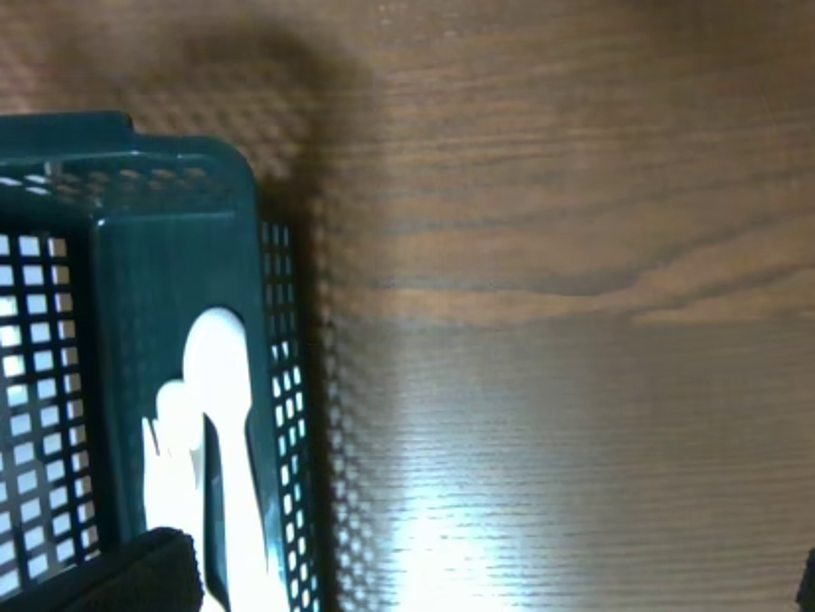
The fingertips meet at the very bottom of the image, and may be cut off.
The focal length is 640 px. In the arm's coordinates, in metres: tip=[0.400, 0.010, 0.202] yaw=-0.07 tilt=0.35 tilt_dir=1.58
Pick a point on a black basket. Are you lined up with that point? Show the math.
Black basket: pixel (85, 233)
Spot straight below the gripper: (507, 389)
Error right in the picture ≈ -0.196 m
Error up in the picture ≈ 0.071 m
Picture right, in the arm's axes = (cos(yaw), sin(yaw)) = (cos(-0.07), sin(-0.07)) = (0.998, -0.070)
Picture up, in the arm's axes = (-sin(yaw), cos(yaw)) = (0.070, 0.998)
Move = error right · picture right + error up · picture up = -0.196 · (0.998, -0.070) + 0.071 · (0.070, 0.998) = (-0.191, 0.085) m
New position = tip + move = (0.400, 0.010) + (-0.191, 0.085) = (0.209, 0.095) m
Distance to move = √((-0.191)² + 0.085²) = 0.209 m
Lined up (within 0.02 m)? 0.209 ≥ 0.02, so no
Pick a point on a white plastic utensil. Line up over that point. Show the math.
White plastic utensil: pixel (216, 356)
Spot straight below the gripper: (507, 389)
Error right in the picture ≈ -0.136 m
Error up in the picture ≈ 0.015 m
Picture right, in the arm's axes = (cos(yaw), sin(yaw)) = (cos(-0.07), sin(-0.07)) = (0.998, -0.070)
Picture up, in the arm's axes = (-sin(yaw), cos(yaw)) = (0.070, 0.998)
Move = error right · picture right + error up · picture up = -0.136 · (0.998, -0.070) + 0.015 · (0.070, 0.998) = (-0.135, 0.024) m
New position = tip + move = (0.400, 0.010) + (-0.135, 0.024) = (0.265, 0.034) m
Distance to move = √((-0.135)² + 0.024²) = 0.137 m
Lined up to begin with (within 0.02 m)? 0.137 ≥ 0.02, so no
